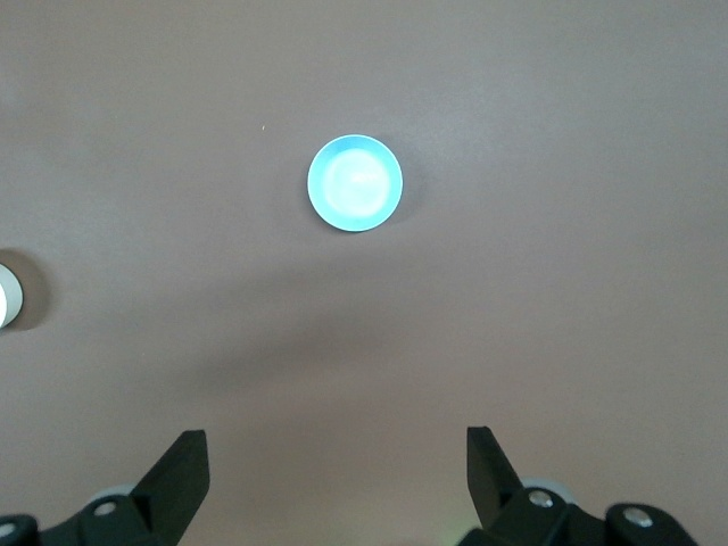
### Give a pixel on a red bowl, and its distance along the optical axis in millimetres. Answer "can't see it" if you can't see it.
can't see it

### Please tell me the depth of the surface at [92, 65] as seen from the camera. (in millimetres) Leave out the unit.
585

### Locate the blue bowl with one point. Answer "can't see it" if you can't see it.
[355, 183]

